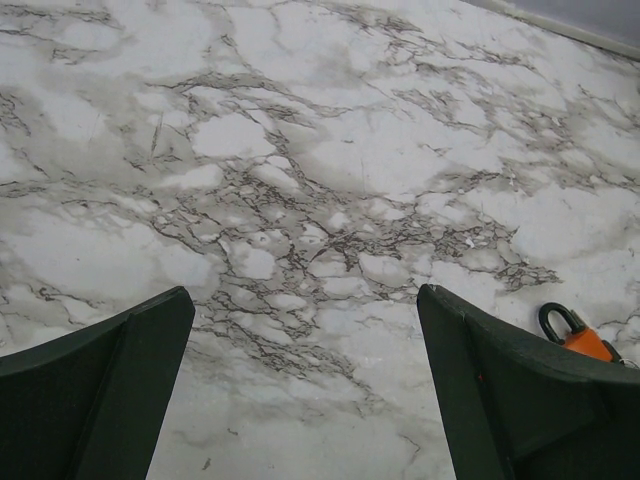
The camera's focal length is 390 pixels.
What is the distance between the camera and point (493, 36)?
=> approx. 43.4 centimeters
Check whether the distance from the camera to point (246, 98) is below 63 centimeters.
=> yep
Which is farther from the spot the photo was taken from, point (510, 403) or point (212, 368)?
=> point (212, 368)
What distance separates point (499, 328) from the camera?
=> approx. 9.8 centimeters
how far away is point (43, 45) from the camera in this shot
=> approx. 26.7 centimeters
Tell me how far it is between point (246, 98) and point (43, 45).
=> approx. 14.0 centimeters
